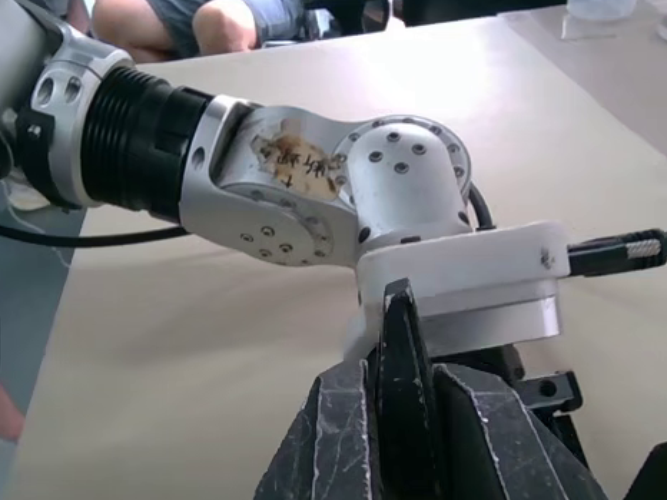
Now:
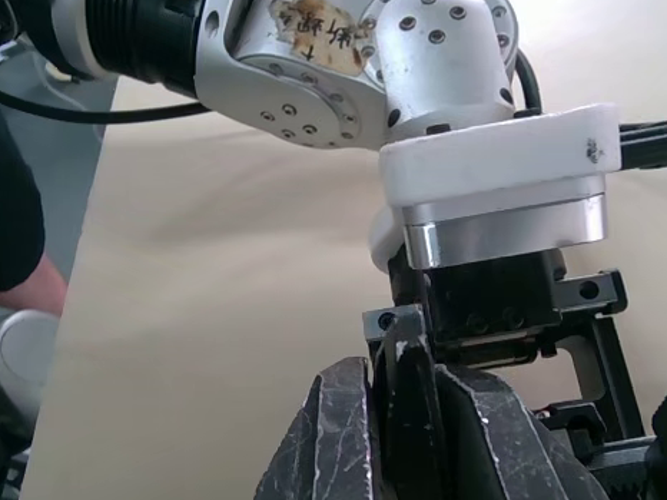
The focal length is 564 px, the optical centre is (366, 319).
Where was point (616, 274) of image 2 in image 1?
[570, 374]
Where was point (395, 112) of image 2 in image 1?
[366, 230]
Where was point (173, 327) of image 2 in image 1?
[140, 446]
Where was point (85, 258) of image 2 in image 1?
[48, 379]
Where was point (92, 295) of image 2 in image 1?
[54, 417]
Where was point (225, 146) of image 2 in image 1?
[192, 268]
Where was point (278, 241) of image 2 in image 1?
[246, 356]
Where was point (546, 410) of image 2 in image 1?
hidden
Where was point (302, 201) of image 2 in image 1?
[269, 317]
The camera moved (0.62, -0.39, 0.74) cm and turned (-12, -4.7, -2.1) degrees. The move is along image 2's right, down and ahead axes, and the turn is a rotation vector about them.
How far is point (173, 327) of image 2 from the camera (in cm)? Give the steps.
Same point in image 1: (140, 446)
Lens distortion: small
With the camera's turn undone = (140, 446) rotated by (12, 4.7, 2.1) degrees = (194, 317)
Parallax in x = 194 - 173 = 21 px
Pixels from centre = 194 - 366 = -172 px
Depth = (focal length · move right - pixels from centre · move ahead) / parallax = (564 · 0.62 - (-172) · 0.74) / 21 = (349.68 - (-127.28)) / 21 = 476.96 / 21 = 22.7 cm
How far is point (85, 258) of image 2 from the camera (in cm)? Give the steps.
Same point in image 1: (48, 379)
Lens distortion: small
With the camera's turn undone = (48, 379) rotated by (12, 4.7, 2.1) degrees = (106, 250)
Parallax in x = 106 - 85 = 21 px
Pixels from centre = 106 - 366 = -260 px
Depth = (focal length · move right - pixels from centre · move ahead) / parallax = (564 · 0.62 - (-260) · 0.74) / 21 = (349.68 - (-192.4)) / 21 = 542.08 / 21 = 25.8 cm
